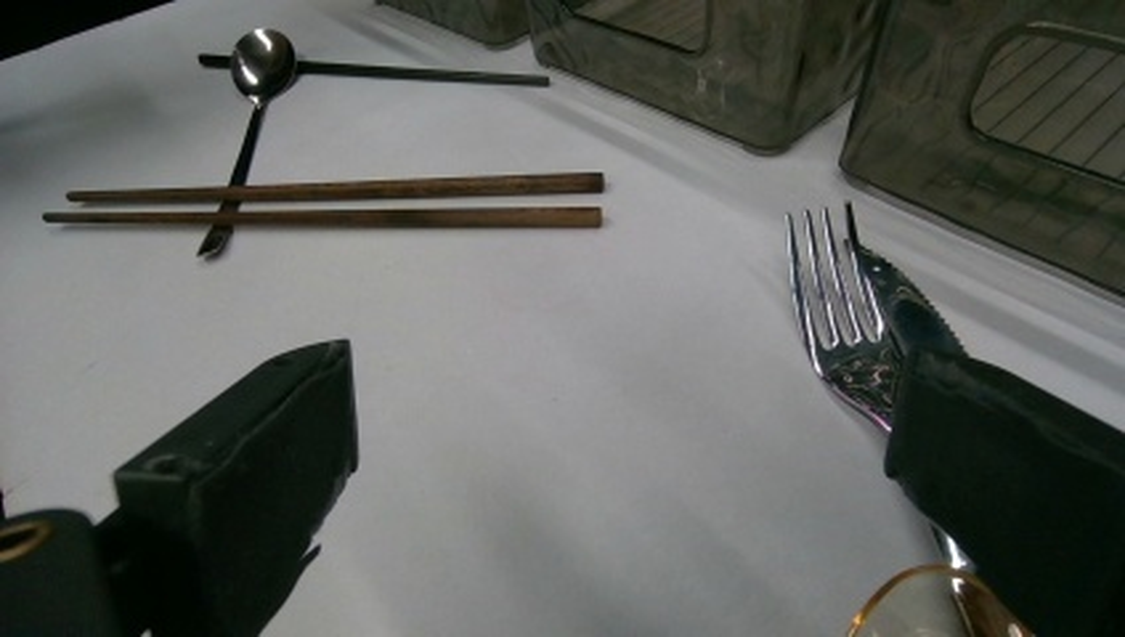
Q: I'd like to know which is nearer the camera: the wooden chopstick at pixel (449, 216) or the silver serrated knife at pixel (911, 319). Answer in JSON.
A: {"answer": "silver serrated knife"}
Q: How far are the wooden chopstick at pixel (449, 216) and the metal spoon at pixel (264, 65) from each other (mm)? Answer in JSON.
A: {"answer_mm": 190}
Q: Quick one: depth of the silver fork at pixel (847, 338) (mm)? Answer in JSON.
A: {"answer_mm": 162}
